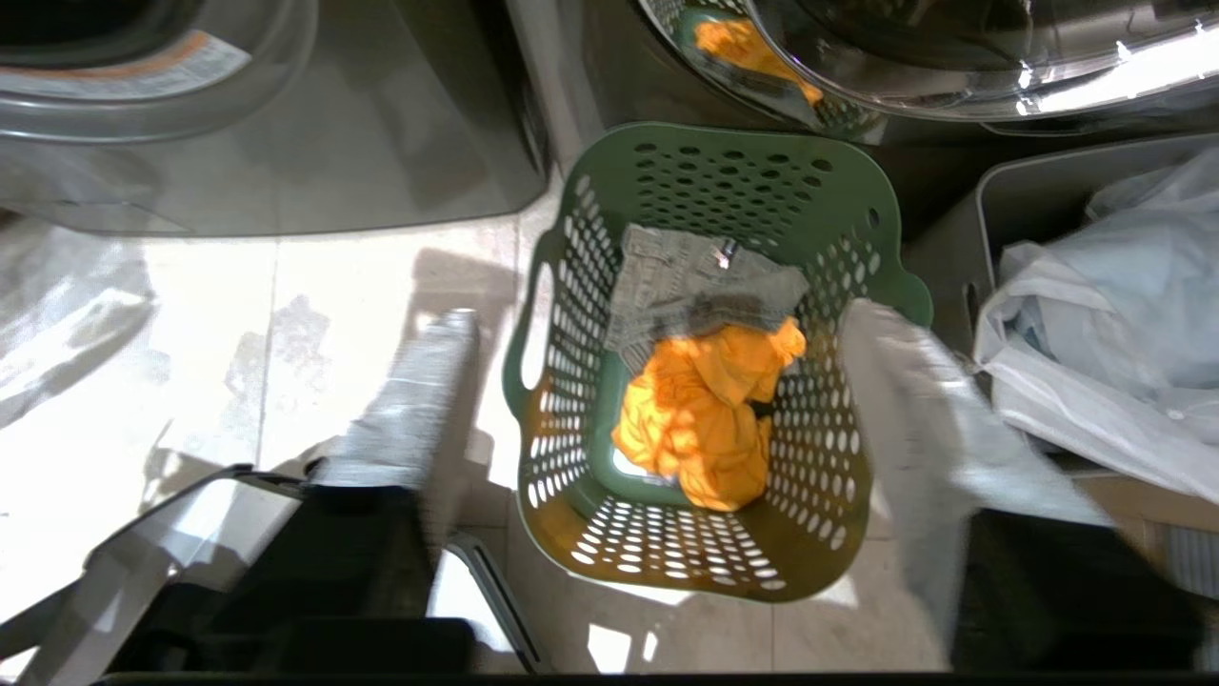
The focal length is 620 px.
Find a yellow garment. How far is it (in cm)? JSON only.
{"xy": [691, 434], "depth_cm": 72.1}
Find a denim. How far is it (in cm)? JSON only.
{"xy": [683, 296], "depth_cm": 70.7}
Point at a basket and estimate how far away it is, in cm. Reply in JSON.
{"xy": [785, 191], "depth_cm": 62.5}
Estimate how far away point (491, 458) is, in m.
0.81
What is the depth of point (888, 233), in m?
0.54
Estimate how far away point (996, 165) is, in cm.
55.8
